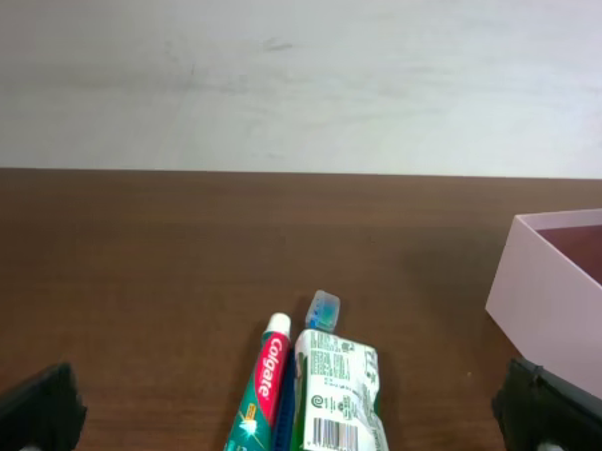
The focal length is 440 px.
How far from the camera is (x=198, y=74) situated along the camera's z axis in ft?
1.829

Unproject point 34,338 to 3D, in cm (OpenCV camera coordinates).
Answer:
(-20.8, 8.8, 33.1)

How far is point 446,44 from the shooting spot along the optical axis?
0.538 metres

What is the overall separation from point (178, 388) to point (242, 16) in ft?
1.413

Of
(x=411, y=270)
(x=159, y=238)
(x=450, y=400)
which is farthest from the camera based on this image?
(x=159, y=238)

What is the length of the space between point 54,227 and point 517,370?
50.6 centimetres

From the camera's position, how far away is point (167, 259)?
0.429m

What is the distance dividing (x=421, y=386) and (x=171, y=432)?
0.555 ft

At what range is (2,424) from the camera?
0.069 meters

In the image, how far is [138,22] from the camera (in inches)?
20.70

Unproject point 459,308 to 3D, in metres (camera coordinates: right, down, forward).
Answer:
(0.137, 0.072, 0.375)

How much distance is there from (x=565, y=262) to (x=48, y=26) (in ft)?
1.989

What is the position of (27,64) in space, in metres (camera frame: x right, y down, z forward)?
(-0.354, -0.208, 0.552)

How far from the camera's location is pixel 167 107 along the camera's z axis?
0.579 m

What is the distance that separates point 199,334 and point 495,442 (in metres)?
0.219

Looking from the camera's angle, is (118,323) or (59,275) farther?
(59,275)

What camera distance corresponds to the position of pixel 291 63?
55.0 centimetres

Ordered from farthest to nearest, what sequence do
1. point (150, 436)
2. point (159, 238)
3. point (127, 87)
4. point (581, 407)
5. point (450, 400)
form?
point (127, 87) → point (159, 238) → point (450, 400) → point (150, 436) → point (581, 407)

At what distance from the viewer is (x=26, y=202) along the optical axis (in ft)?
1.735

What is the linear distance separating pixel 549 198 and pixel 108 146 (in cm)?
60.4

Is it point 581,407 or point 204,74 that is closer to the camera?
point 581,407

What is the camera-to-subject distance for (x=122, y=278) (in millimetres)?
401

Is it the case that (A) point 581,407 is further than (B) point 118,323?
No
